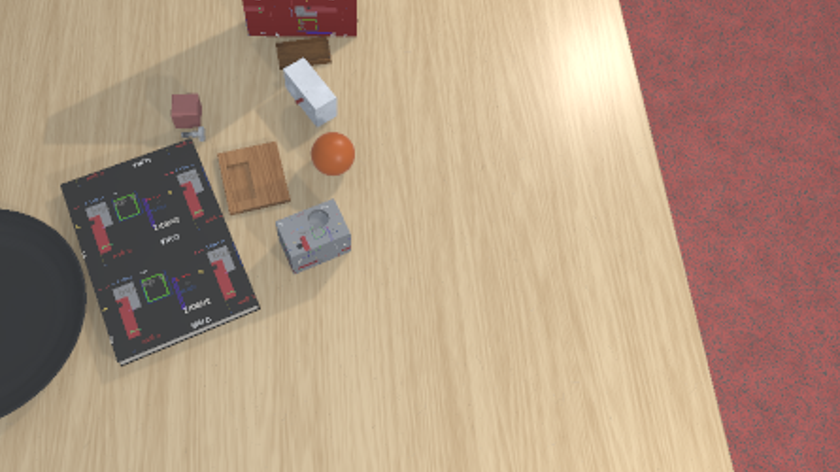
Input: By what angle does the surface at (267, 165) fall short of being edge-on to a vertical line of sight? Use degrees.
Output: ~90°
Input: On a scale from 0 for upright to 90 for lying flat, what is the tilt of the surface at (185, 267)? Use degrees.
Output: ~90°
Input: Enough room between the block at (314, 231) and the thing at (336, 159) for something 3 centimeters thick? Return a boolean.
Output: True
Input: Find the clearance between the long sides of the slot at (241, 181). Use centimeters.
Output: ~3 centimeters
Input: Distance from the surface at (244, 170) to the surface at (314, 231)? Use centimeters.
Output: ~16 centimeters
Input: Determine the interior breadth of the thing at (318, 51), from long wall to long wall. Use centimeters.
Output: ~4 centimeters
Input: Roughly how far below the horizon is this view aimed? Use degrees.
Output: ~66°
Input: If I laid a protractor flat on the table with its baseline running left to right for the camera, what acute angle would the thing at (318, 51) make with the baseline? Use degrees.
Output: ~12°
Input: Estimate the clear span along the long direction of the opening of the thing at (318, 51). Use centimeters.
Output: ~7 centimeters
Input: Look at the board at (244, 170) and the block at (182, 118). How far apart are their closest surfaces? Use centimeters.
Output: ~5 centimeters
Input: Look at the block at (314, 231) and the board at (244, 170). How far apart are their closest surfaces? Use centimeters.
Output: ~4 centimeters
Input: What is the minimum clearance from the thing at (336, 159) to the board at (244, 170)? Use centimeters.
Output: ~4 centimeters
